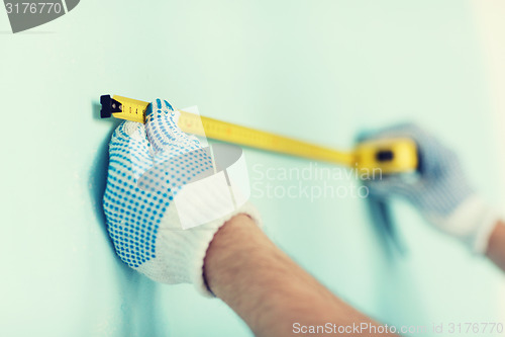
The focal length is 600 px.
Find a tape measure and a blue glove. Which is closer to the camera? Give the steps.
Tape measure: at (279, 144), depth ~ 61.5 cm
Blue glove: at (166, 198), depth ~ 42.0 cm
Comparison: 42.0 < 61.5
Answer: blue glove
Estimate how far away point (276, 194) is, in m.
0.61
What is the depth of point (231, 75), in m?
0.57
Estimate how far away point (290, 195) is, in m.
0.63
